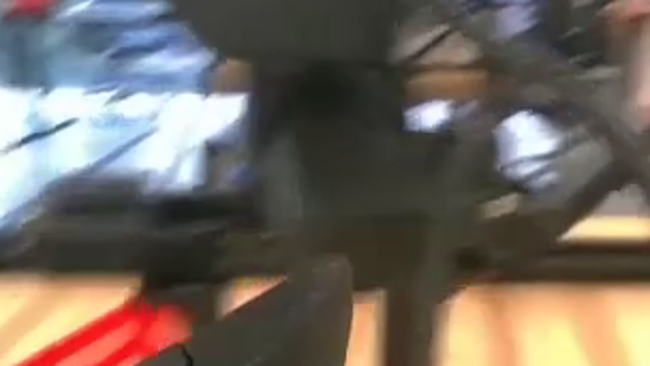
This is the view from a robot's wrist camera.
Looking at this photo, is pixel <112, 35> farther from the camera than pixel <43, 264>?
Yes
Which is at a greater distance from the camera, pixel <33, 135> or pixel <88, 315>?
Pixel <33, 135>
depth of pixel <157, 95>
A rough figure will do.
4.9 meters
Estimate how far from the lens pixel <41, 20> is. A rough figure will do.
4.9 meters
Estimate the true distance between pixel <43, 264> and pixel <41, 20>. A rough figure will do.
4.6 meters
Say the depth of pixel <93, 125>. A rough figure will do.
4.9 meters
